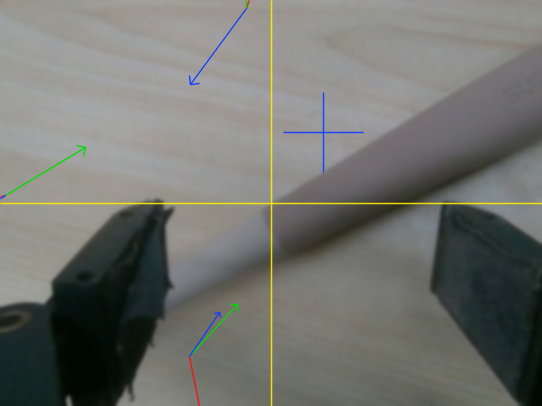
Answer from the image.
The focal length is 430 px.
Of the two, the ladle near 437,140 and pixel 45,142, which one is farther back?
pixel 45,142
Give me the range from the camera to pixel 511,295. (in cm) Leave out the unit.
7.4
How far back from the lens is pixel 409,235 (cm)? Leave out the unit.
13.5
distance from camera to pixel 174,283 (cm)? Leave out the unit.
13.6
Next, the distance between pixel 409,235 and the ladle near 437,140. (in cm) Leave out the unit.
3.0
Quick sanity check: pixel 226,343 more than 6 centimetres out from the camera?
Yep.
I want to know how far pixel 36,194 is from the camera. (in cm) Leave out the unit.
15.9
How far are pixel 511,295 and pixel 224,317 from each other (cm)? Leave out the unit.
8.9
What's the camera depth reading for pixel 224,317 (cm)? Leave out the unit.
14.0
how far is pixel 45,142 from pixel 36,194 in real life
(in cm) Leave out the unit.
2.0
